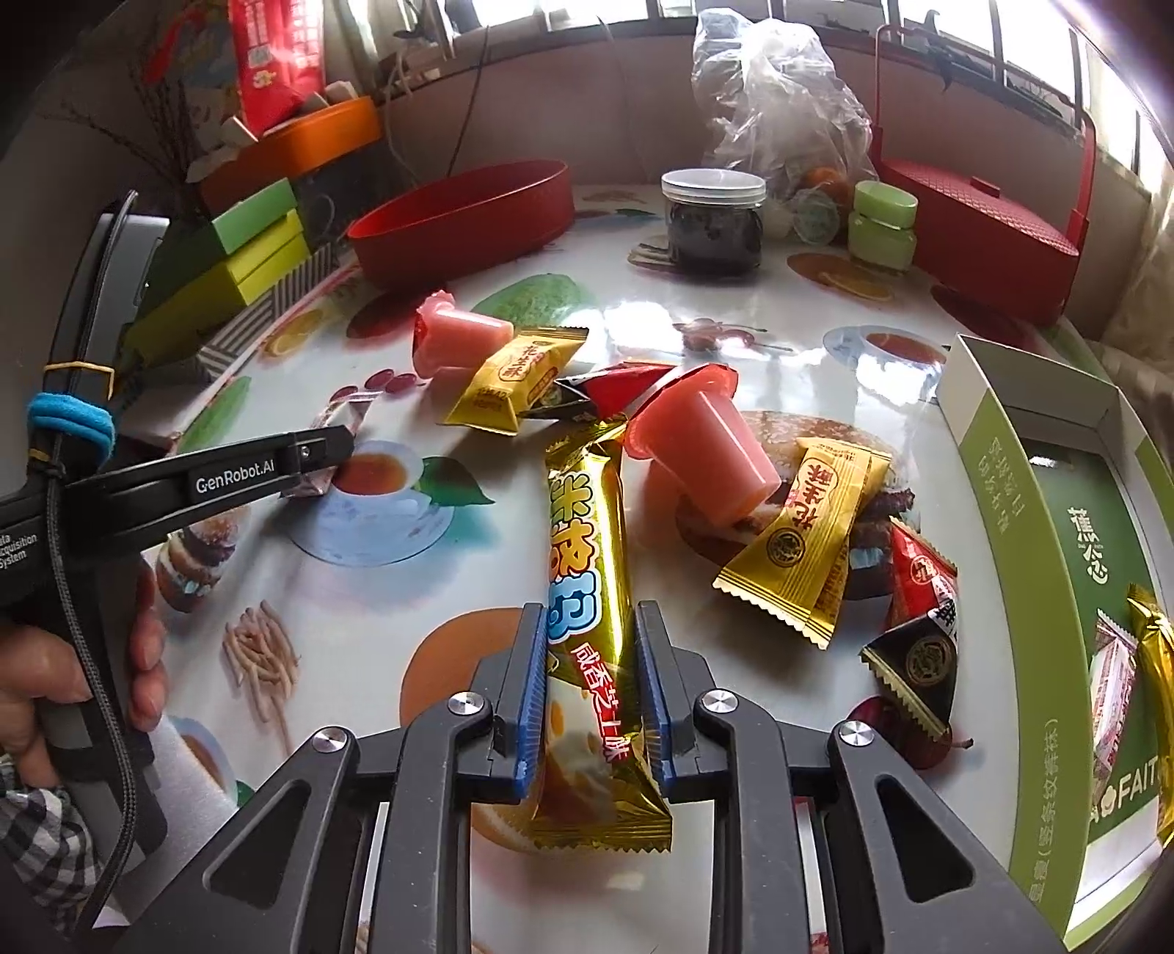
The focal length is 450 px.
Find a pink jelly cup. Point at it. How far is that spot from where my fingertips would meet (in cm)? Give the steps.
Where the fingertips would meet: at (589, 623), depth ≈ 12.9 cm
Pink jelly cup: at (690, 425), depth ≈ 13.3 cm
Forward = object depth - fingertip depth = 13.3 - 12.9 = 0.4 cm
Right of the fingertips ≈ 3.1 cm
Down from the fingertips ≈ -5.9 cm
Total distance = √(forward² + right² + down²) = √(0.4² + 3.1² + (-5.9)²) = 6.7 cm
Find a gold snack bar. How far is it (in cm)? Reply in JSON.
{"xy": [780, 574], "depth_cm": 12.1}
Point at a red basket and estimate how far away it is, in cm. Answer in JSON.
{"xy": [467, 223], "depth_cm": 28.0}
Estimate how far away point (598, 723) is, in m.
0.093
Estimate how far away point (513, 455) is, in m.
0.183
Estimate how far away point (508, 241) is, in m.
0.306
